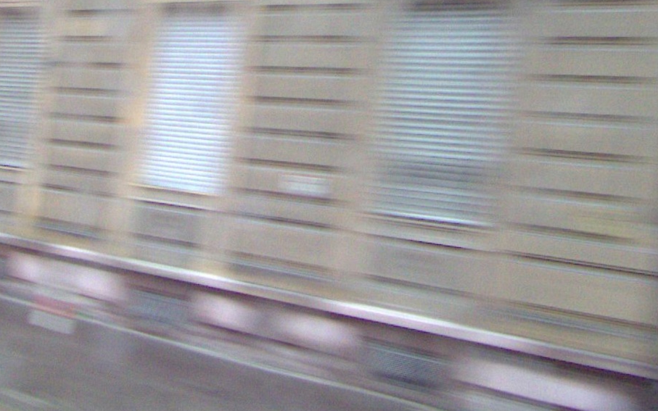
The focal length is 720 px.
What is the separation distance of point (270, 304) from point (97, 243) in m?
2.16

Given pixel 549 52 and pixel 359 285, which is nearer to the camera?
pixel 549 52

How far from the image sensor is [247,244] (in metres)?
6.95

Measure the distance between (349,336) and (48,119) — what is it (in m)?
4.27

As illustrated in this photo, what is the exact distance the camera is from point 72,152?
777cm

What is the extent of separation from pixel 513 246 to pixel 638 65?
1597mm

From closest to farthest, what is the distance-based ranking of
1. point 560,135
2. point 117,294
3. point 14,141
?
point 560,135, point 117,294, point 14,141

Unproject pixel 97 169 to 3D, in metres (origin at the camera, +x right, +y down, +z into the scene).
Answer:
(-2.56, -0.39, 7.65)

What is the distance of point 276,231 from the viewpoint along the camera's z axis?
6.87m

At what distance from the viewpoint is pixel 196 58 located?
7534 millimetres

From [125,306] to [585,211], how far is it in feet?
14.6

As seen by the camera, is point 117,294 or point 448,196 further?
point 117,294

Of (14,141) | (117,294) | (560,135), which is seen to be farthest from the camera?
(14,141)

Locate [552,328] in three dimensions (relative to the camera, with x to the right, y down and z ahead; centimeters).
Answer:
(170, 92, 603)

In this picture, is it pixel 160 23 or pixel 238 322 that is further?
pixel 160 23

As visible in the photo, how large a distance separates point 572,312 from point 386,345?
4.91 feet

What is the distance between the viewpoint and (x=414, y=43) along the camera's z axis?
265 inches

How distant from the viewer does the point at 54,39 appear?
8025 millimetres

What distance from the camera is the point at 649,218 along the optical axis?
19.2ft

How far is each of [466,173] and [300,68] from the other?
5.83 feet

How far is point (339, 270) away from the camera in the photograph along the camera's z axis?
6.67 meters

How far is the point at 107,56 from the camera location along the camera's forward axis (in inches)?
302

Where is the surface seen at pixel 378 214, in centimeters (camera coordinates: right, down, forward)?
(43, 8, 682)
